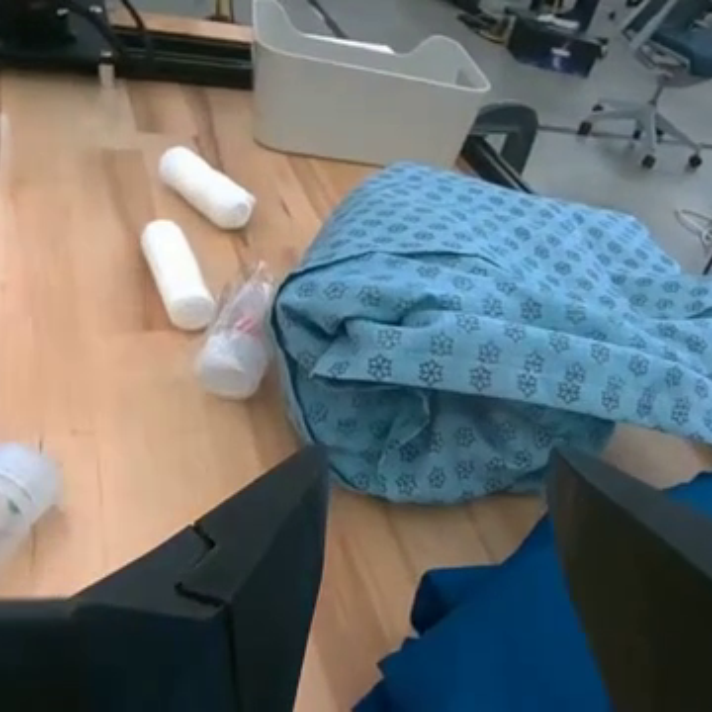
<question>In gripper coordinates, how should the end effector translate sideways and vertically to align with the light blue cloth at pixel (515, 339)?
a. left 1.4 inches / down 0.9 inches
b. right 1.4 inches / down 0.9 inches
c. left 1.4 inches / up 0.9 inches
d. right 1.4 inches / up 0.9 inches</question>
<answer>b</answer>
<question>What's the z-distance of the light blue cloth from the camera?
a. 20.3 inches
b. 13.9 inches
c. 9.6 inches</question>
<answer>c</answer>
